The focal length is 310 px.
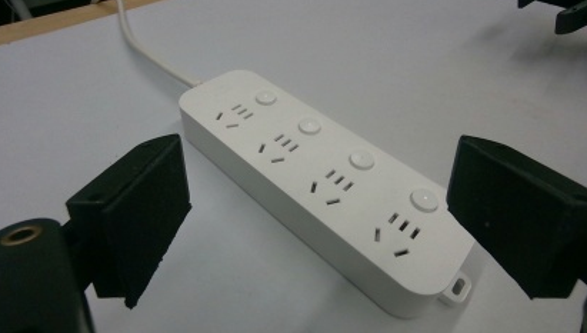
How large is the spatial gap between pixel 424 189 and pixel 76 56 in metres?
0.35

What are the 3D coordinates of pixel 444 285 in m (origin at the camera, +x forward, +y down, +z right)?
(0.141, 0.054, 0.069)

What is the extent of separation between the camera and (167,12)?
15.73 inches

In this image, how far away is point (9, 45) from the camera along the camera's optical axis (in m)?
0.33

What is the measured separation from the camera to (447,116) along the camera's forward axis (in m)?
0.28

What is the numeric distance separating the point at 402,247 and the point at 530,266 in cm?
8.4

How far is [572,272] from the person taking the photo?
6.6 centimetres

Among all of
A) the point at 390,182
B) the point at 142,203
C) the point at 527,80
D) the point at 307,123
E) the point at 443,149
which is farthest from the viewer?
the point at 527,80

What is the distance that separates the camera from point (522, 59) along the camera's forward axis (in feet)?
1.16

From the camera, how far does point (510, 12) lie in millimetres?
454

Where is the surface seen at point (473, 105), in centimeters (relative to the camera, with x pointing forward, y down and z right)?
(28.9, -5.8, 17.0)

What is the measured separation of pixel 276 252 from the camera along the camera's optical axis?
0.18 m

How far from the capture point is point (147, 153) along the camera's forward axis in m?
0.08

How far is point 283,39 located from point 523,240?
13.42 inches

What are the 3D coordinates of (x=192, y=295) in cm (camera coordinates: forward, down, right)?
(16.2, 6.7, -5.3)

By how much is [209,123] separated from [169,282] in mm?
99

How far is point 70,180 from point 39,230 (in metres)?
0.18

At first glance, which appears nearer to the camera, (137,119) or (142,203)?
(142,203)

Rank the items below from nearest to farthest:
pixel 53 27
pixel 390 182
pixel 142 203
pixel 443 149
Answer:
pixel 142 203 → pixel 390 182 → pixel 443 149 → pixel 53 27

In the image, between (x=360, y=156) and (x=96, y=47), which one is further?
(x=96, y=47)

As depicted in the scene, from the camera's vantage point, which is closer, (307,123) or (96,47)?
(307,123)

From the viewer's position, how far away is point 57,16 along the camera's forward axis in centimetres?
39.6

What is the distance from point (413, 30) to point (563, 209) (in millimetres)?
391
